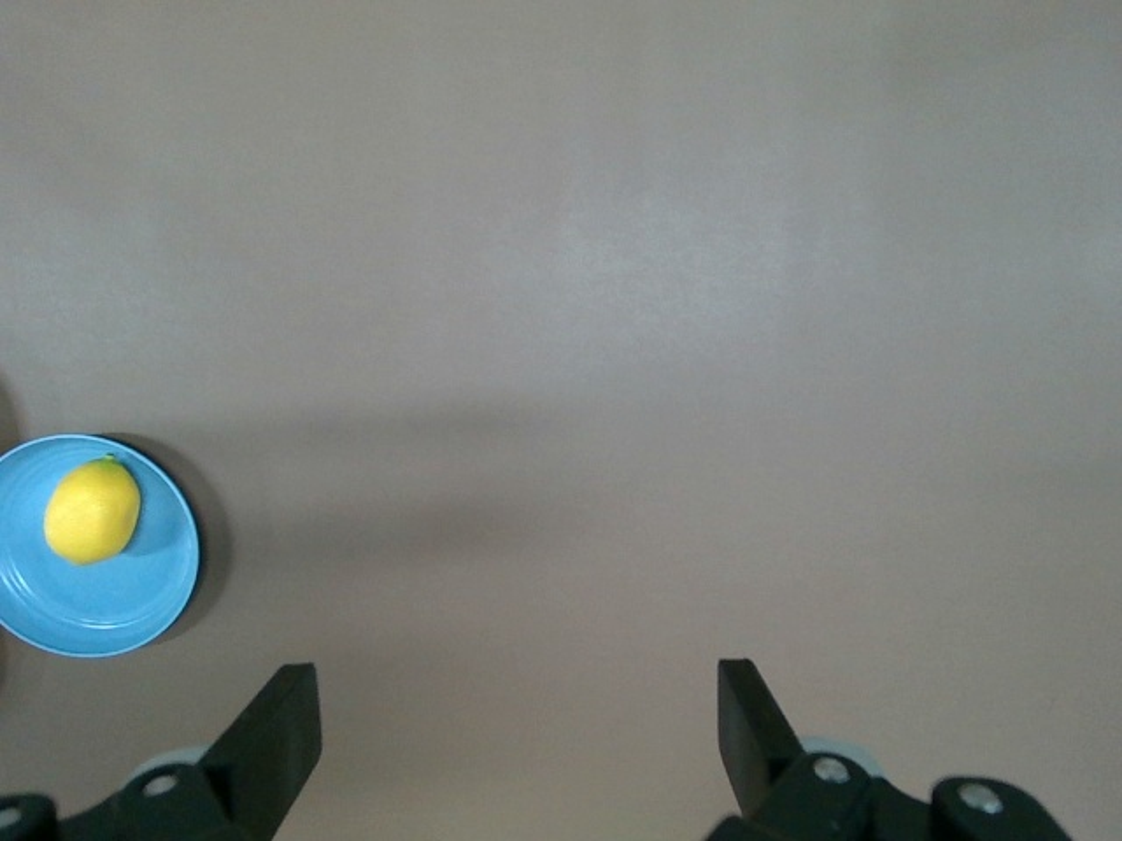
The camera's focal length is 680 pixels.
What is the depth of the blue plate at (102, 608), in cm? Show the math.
Physical size ~ 19.5 cm
Opposite edges: (99, 437), (99, 656)
Size in the image = 656 - 437 = 219 px
Distance from the camera = focal length * physical size / size in the image = 680 * 19.5 / 219 = 60.5 cm
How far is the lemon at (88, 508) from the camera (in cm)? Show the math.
Physical size ~ 7.2 cm
Opposite edges: (60, 480), (126, 546)
Size in the image = sqrt((126 - 60)**2 + (546 - 480)**2) = 93 px
Distance from the camera = focal length * physical size / size in the image = 680 * 7.2 / 93 = 52.6 cm
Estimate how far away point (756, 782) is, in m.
0.120
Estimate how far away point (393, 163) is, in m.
0.569
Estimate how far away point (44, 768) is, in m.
0.628
